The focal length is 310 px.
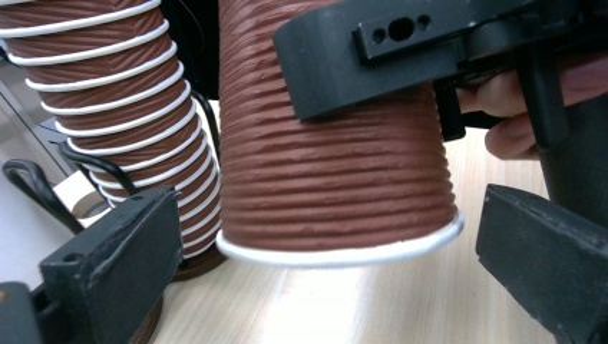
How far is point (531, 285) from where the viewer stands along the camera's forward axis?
80 mm

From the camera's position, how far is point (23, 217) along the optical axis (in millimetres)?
169

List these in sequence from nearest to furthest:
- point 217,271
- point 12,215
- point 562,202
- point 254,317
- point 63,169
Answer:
1. point 562,202
2. point 12,215
3. point 254,317
4. point 217,271
5. point 63,169

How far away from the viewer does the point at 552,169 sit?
0.353 feet

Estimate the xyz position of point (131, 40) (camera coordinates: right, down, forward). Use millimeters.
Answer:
(-94, -72, 168)

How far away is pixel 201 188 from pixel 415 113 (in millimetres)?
198

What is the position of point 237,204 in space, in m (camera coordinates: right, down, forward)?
(-0.017, 0.008, 0.080)

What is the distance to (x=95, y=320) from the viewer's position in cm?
6.4

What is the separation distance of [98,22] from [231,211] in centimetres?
13.9

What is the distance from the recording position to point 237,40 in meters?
0.08

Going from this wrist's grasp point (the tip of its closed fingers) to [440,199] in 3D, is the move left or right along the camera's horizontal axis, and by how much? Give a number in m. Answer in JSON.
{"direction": "right", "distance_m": 0.024}

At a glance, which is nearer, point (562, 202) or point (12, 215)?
point (562, 202)

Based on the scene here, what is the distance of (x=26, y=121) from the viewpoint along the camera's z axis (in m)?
1.24

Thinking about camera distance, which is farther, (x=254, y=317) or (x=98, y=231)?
(x=254, y=317)

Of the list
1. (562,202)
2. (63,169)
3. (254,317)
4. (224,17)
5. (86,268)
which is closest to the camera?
(86,268)

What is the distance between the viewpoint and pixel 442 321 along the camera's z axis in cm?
21.2

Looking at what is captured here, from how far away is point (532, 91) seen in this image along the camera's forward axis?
7.0 cm

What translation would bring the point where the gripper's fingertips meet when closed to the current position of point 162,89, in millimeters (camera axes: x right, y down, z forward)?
(-97, -59, 79)

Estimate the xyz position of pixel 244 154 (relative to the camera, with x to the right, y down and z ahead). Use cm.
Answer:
(-1.5, -0.5, 7.9)

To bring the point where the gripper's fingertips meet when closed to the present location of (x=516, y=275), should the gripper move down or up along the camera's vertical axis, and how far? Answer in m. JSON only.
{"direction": "down", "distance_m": 0.021}

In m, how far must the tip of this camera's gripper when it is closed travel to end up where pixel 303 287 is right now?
0.15

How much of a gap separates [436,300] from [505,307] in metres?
0.04

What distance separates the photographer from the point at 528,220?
0.08 metres

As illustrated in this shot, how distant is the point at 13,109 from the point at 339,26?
1624mm

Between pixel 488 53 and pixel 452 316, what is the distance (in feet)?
0.68

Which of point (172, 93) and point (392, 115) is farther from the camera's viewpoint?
point (172, 93)

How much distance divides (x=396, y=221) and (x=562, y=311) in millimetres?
45
